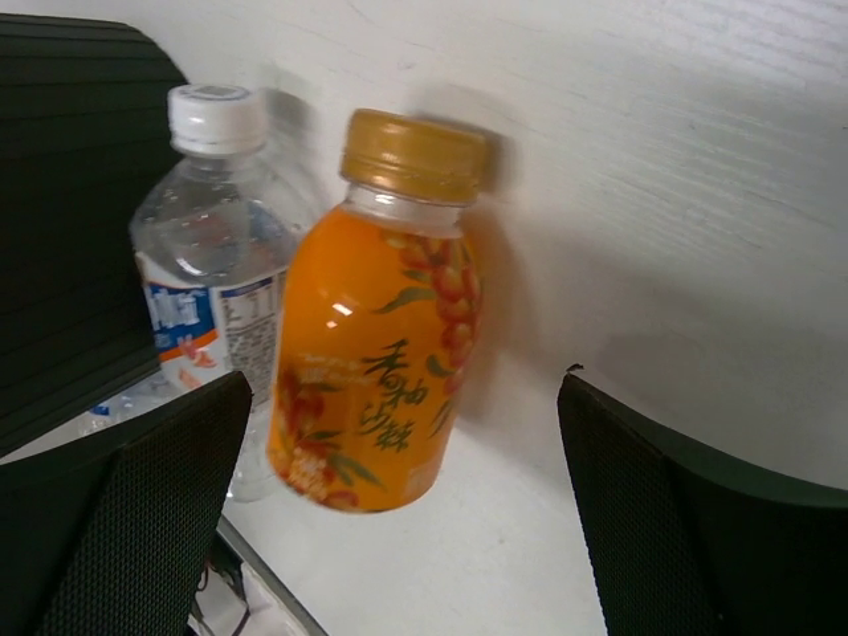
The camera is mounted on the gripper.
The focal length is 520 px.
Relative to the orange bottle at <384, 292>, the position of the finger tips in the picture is lower.
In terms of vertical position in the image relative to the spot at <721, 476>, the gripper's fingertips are further up.
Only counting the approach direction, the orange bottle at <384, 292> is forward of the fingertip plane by 1.2 centimeters.
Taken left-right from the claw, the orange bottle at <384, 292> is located 0.4 centimeters left.
